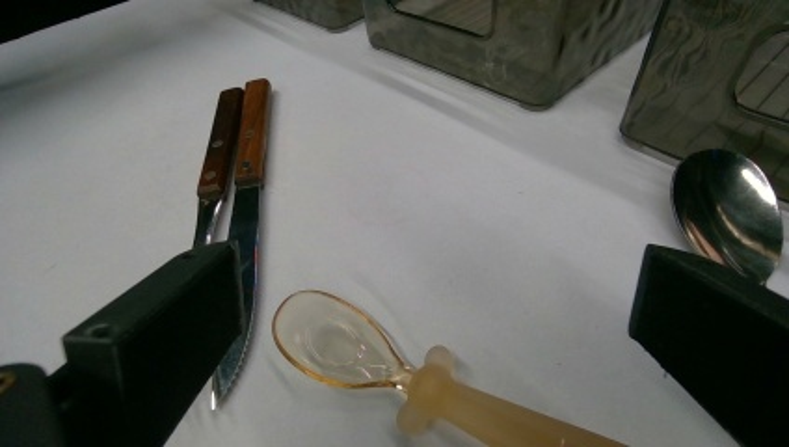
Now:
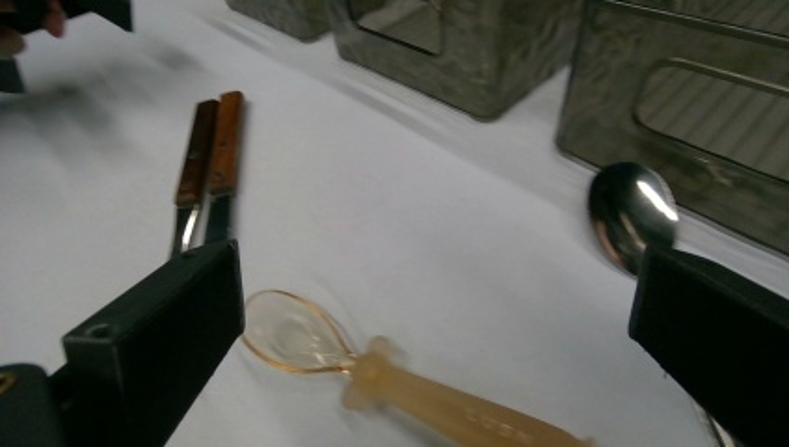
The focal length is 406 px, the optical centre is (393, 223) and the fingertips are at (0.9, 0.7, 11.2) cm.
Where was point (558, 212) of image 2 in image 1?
[632, 208]
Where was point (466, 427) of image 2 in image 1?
out of view
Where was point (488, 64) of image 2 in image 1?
[546, 43]
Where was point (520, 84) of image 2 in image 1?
[575, 70]
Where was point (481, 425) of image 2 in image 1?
out of view
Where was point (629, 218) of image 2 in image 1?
[725, 215]
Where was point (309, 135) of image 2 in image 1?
[342, 124]
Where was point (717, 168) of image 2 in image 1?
out of view
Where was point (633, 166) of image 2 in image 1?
[727, 154]
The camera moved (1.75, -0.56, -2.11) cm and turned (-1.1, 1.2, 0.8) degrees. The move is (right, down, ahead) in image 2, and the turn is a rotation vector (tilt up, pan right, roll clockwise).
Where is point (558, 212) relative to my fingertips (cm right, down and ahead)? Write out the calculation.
Same point in image 1: (632, 208)
Lens distortion: small
With the camera's turn undone = (632, 208) rotated by (1.1, -1.2, -0.8) degrees = (621, 197)
Disparity in x = 621 - 558 = 63 px
Pixels from centre = 621 - 393 = 228 px
Depth = (focal length * move right - pixels from centre * move ahead) / disparity = (406 * 1.75 - 228 * (-2.11)) / 63 = (710.5 - (-481.08)) / 63 = 1191.58 / 63 = 18.9 cm
Right of the camera = (x - centre x) * depth / focal length = (558 - 393) * 18.9 / 406 = 7.7 cm
Down from the camera = (y - centre y) * depth / focal length = (212 - 223) * 18.9 / 406 = -0.5 cm
From the fingertips = (right, down, depth) - fingertips = (7.7, -0.5, 18.9) - (0.9, 0.7, 11.2) = (6.8, -1.2, 7.7) cm
Between the fingers? no
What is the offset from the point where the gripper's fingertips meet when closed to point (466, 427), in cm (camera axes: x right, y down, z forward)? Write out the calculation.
Same point in image 1: out of view, so can't triangulate
Depth ≈ 12.5 cm
Right of the camera = (x - centre x) * depth / focal length = (466 - 393) * 12.5 / 406 = 2.2 cm
Down from the camera = (y - centre y) * depth / focal length = (427 - 223) * 12.5 / 406 = 6.3 cm
From the fingertips = (right, down, depth) - fingertips = (2.2, 6.3, 12.5) - (0.9, 0.7, 11.2) = (1.3, 5.6, 1.3) cm
Between the fingers? no
